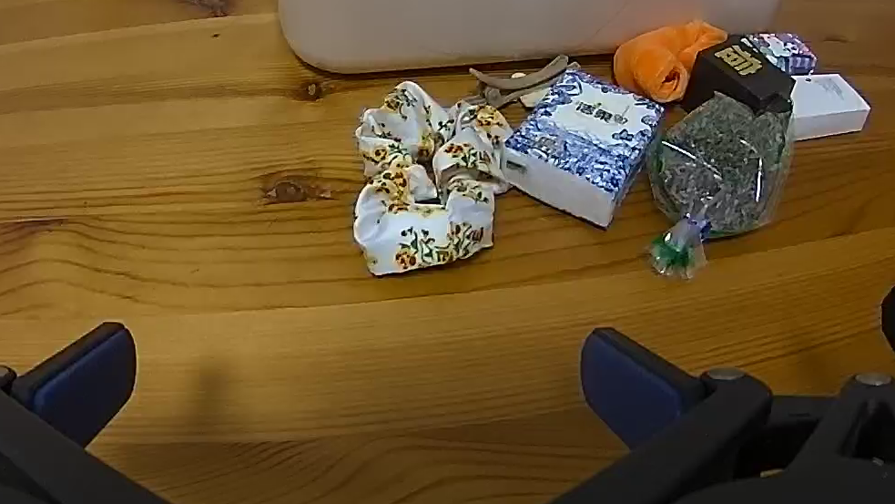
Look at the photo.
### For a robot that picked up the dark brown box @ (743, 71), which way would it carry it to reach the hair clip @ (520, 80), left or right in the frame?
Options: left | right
left

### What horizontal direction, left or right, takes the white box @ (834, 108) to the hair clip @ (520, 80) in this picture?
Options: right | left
left

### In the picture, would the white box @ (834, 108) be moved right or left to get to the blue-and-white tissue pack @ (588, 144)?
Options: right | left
left

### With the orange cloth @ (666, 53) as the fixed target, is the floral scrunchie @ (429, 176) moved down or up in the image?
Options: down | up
up

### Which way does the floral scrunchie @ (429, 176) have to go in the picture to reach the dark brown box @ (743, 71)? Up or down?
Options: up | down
up

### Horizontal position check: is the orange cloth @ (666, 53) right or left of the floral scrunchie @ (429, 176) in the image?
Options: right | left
right

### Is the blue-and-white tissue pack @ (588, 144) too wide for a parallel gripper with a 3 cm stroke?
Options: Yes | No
Yes

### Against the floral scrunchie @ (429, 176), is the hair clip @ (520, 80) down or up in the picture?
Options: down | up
up

